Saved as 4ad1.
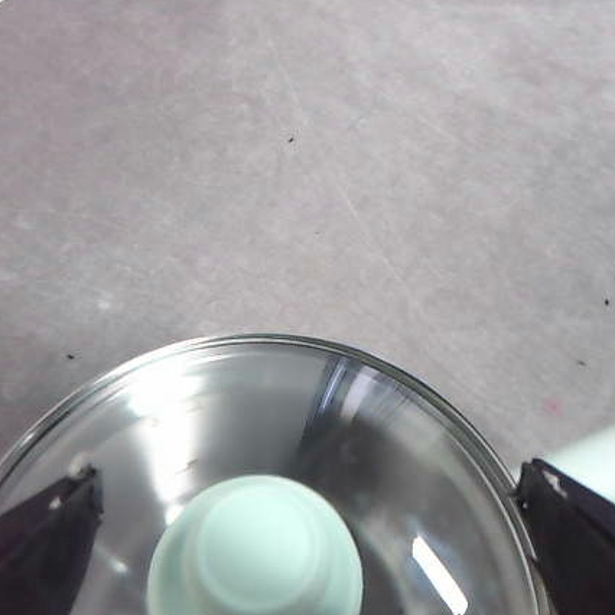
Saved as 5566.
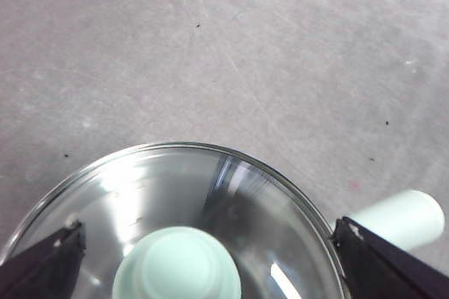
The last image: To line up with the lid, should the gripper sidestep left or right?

Left.

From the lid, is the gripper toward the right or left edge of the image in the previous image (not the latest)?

Right.

